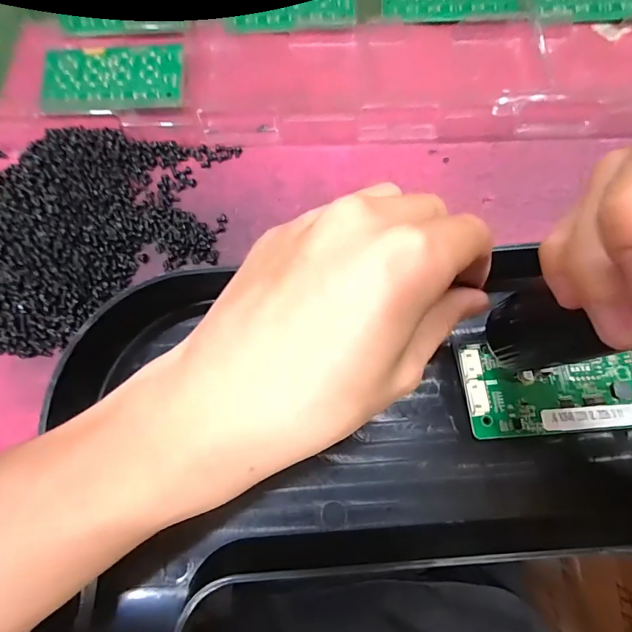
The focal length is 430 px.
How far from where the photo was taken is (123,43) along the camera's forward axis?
293 mm

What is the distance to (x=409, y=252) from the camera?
0.121 m

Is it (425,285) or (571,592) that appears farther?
(571,592)

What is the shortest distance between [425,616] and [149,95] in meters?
0.431

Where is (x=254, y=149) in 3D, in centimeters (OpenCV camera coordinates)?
(-4.0, -10.7, 27.7)

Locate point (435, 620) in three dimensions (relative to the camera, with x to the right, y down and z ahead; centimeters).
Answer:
(9.4, 24.1, 34.0)

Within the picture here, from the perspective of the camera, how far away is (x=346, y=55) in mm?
295

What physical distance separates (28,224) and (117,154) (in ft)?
0.220

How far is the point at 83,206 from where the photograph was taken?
0.830ft

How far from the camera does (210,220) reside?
0.856ft

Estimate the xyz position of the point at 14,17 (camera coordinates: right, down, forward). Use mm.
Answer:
(-209, -207, 299)

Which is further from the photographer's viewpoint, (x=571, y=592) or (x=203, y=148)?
(x=571, y=592)

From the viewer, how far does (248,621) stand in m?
0.388

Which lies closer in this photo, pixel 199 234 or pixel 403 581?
pixel 199 234

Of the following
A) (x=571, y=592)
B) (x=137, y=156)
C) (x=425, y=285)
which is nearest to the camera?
(x=425, y=285)

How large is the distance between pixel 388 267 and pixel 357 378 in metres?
0.034

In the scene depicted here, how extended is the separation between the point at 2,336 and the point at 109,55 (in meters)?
0.197

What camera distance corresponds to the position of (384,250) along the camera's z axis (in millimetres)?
120

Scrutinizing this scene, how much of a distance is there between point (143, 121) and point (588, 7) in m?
0.319

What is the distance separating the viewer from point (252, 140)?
27.8 cm

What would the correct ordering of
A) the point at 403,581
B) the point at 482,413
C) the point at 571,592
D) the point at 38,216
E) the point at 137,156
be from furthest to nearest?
the point at 571,592, the point at 403,581, the point at 137,156, the point at 38,216, the point at 482,413

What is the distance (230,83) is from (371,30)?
0.107 m

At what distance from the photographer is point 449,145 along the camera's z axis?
27.3 centimetres
